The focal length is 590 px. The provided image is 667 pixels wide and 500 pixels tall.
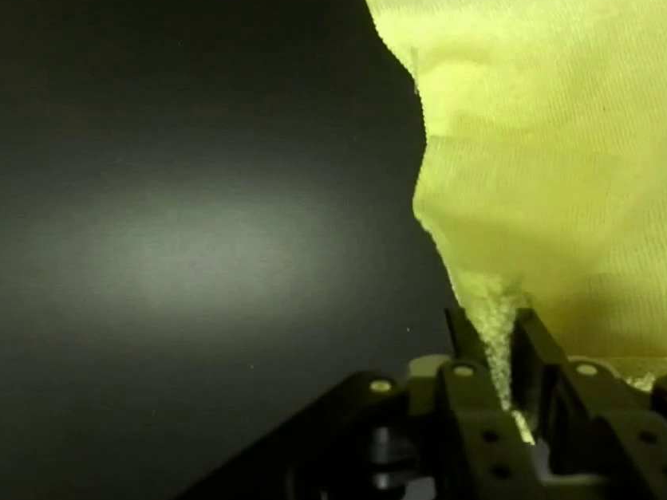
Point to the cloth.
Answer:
(637,199)

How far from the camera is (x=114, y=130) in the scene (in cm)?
28.2

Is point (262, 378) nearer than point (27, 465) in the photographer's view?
Yes

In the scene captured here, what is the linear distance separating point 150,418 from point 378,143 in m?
0.194

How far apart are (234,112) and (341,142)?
5.0 centimetres

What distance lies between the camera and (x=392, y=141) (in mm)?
266

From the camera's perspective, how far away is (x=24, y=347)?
325 mm

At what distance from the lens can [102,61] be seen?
0.895ft

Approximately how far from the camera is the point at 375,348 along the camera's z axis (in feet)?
0.934

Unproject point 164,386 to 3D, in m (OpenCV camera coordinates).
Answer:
(-0.089, 0.073, 0.318)

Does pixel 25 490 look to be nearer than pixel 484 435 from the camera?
No

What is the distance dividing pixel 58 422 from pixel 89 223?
12.0 cm

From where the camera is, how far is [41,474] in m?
0.350

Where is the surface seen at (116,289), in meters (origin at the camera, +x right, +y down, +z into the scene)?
(-0.109, 0.020, 0.306)

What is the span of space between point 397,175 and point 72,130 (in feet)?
0.500

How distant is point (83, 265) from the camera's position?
305 mm

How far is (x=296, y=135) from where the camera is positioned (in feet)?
0.893

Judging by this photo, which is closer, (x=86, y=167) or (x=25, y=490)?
(x=86, y=167)
